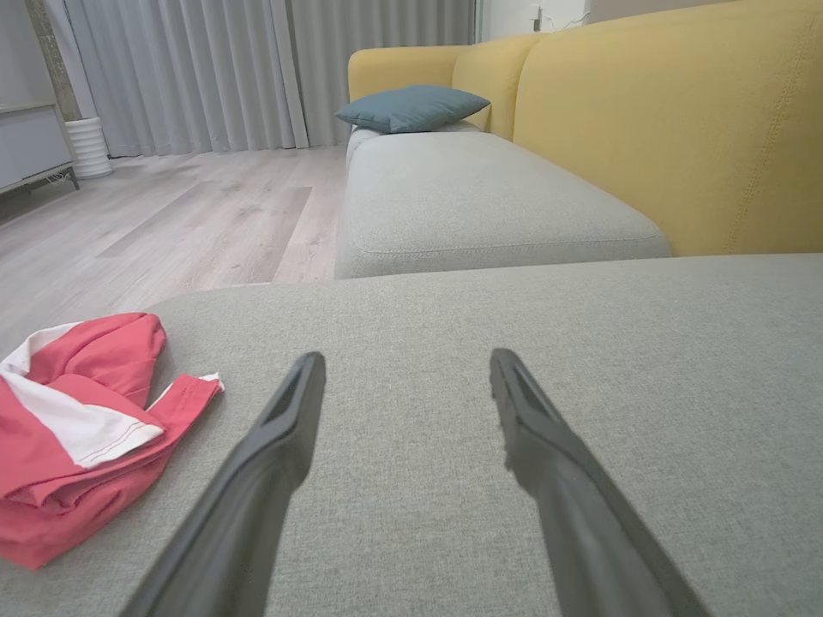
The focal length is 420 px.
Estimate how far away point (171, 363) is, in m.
0.356
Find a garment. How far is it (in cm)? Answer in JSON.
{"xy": [60, 452], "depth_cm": 23.2}
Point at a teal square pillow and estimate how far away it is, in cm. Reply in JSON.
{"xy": [418, 108], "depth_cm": 160.5}
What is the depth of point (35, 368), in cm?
31.9
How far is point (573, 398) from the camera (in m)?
0.286
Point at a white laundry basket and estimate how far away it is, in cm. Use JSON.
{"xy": [87, 138], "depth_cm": 267.3}
